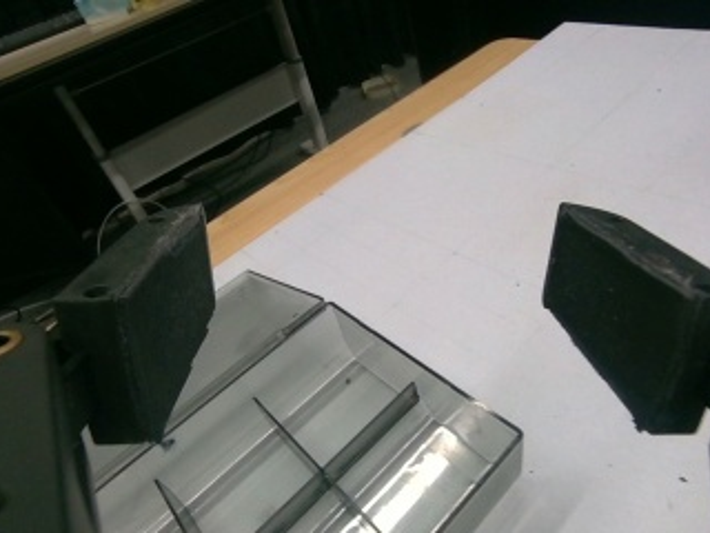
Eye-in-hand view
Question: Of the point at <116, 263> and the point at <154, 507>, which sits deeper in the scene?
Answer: The point at <154, 507>

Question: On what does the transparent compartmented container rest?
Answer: On a white table surface.

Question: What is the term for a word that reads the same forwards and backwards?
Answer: A palindrome.

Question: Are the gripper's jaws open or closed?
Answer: They are open.

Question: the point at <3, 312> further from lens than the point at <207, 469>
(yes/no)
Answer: Yes

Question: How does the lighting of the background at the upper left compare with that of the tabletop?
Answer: The background is much darker.

